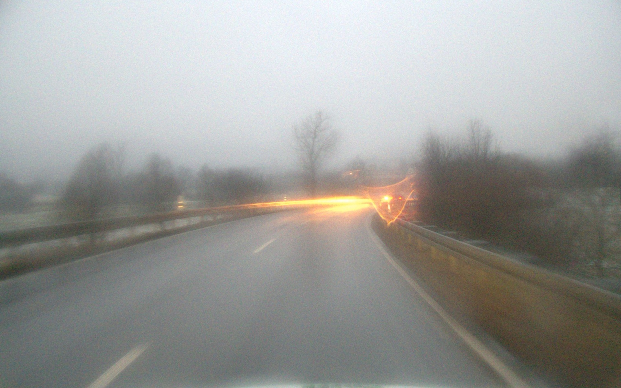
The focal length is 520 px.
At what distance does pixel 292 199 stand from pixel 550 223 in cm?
2543

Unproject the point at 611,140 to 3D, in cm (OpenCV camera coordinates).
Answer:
(1266, -205, 2234)

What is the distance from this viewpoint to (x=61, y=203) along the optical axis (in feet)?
107

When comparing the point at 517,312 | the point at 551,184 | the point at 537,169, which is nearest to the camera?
the point at 517,312

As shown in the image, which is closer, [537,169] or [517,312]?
[517,312]

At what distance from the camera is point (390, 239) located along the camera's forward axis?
59.9 ft

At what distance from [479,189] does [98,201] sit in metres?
23.9

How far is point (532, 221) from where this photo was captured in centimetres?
2075

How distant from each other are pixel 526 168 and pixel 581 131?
308 cm

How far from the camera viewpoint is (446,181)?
25.3 m

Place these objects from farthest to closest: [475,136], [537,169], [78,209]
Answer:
[475,136] > [78,209] > [537,169]

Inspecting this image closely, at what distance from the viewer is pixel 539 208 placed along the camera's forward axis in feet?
69.5

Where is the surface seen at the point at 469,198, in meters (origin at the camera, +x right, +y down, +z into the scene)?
(6.91, 0.32, 23.40)

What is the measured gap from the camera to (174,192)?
2016 cm

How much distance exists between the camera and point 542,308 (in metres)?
7.20

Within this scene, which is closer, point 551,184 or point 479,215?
point 551,184

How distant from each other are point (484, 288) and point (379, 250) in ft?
19.6

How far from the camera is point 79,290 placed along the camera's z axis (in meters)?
7.78

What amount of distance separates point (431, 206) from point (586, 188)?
33.3 feet

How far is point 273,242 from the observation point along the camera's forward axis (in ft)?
51.7

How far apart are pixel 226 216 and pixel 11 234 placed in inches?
737

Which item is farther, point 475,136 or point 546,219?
point 475,136

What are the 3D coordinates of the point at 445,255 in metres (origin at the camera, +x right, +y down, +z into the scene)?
(3.26, 1.56, 13.16)
